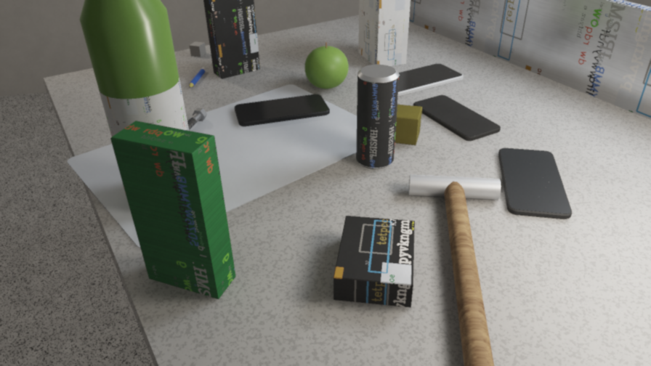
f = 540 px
> Compute the norm of the vector from the phone at (533, 184) to the box at (176, 205). Report lengths in meters.
~0.449 metres.
> What depth would a depth sensor at the camera report for the bolt at (197, 117) in meters?
~0.848 metres.
> The surface at (378, 102) vs the surface at (585, 46), which is nearer the lens?
The surface at (378, 102).
> Compared to the box at (176, 205), how much farther from the lens is the phone at (533, 184) in meters?
~0.200 metres.
> At what distance from the camera does the surface at (110, 61) appear in meters?
~0.548 metres.
